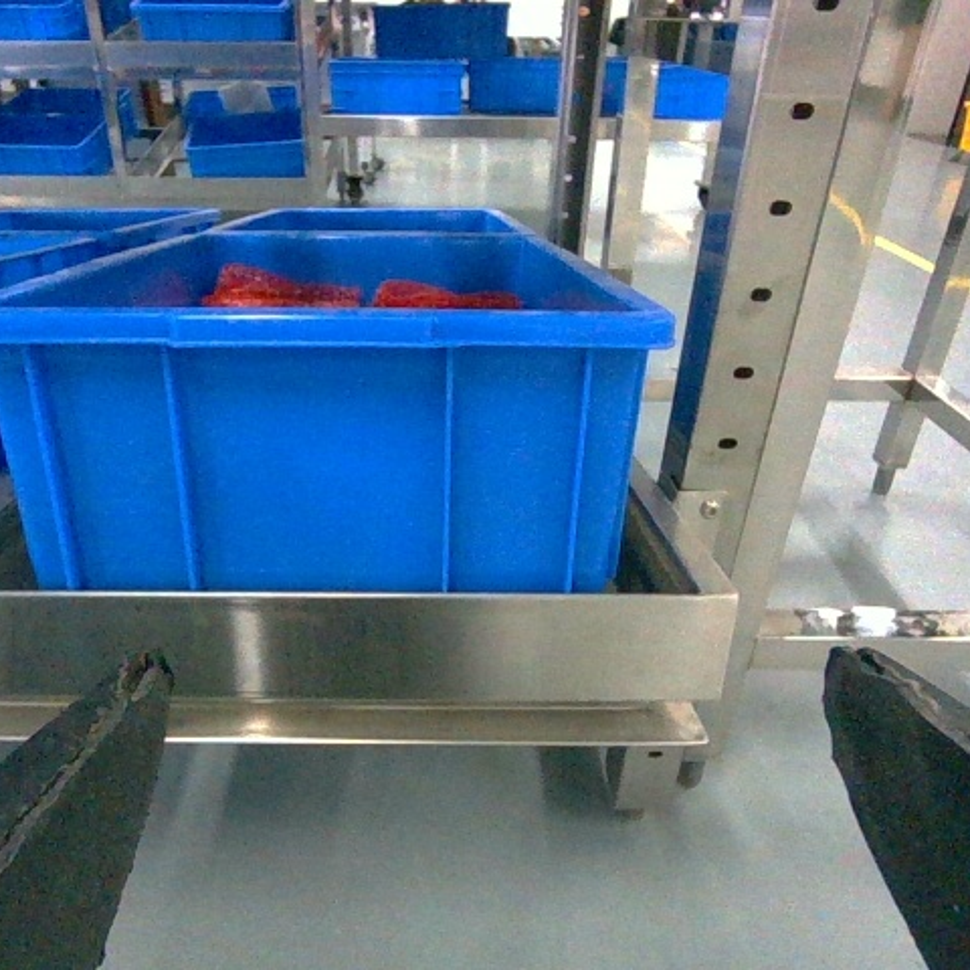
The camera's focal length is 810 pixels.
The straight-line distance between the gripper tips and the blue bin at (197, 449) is 0.342 m.
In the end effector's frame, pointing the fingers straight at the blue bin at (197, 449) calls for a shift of 0.127 m left and 0.116 m down.
